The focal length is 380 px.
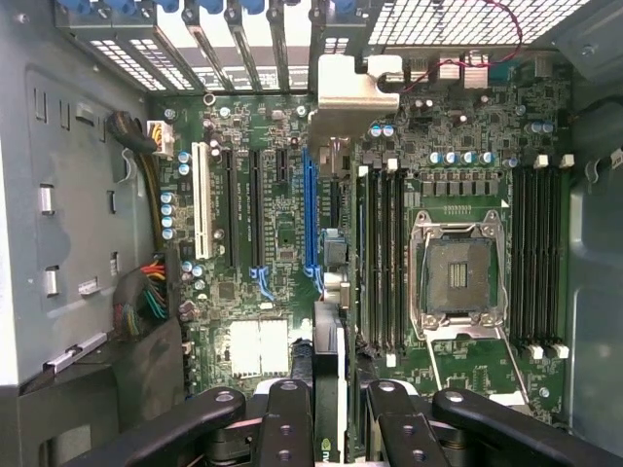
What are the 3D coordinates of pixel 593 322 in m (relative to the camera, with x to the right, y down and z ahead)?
(0.211, 0.063, 0.283)

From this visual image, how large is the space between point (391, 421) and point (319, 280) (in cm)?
20.8

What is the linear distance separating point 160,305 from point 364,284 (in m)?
0.152

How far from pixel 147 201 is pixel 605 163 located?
1.094ft

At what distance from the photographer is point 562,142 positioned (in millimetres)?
298

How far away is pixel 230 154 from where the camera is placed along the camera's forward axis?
11.38 inches

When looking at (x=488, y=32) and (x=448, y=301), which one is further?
(x=448, y=301)

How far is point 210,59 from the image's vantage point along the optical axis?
22.7 centimetres

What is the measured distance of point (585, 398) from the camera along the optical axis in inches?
11.49

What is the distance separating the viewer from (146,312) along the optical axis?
0.838 ft

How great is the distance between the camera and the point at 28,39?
0.166 metres

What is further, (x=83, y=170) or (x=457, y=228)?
(x=457, y=228)

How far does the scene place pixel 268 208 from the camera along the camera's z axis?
296 mm

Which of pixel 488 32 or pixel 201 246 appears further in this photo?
pixel 201 246

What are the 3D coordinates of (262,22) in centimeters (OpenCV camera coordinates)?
(-2.4, -10.6, 18.6)

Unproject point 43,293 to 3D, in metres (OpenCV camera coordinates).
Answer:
(-0.121, 0.025, 0.172)

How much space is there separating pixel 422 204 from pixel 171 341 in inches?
8.23

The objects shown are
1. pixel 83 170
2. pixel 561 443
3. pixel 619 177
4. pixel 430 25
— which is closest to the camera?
pixel 561 443

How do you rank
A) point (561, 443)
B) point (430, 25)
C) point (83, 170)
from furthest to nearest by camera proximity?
point (430, 25) > point (83, 170) > point (561, 443)

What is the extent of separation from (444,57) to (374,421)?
0.255 m

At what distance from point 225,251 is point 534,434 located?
0.241 metres

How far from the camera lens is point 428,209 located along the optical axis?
299 mm

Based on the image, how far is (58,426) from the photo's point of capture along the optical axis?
0.165 metres
